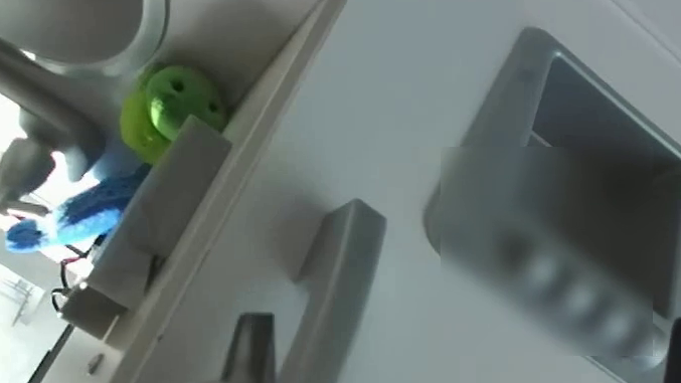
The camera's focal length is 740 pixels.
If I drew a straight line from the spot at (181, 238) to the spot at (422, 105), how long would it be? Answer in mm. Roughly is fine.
Roughly 92 millimetres.
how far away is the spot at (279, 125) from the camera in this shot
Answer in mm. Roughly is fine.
Roughly 216 millimetres.
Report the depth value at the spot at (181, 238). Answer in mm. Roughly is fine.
Roughly 230 millimetres.
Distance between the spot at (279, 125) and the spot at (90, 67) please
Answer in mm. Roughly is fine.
Roughly 190 millimetres.
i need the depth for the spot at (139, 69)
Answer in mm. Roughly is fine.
Roughly 355 millimetres.
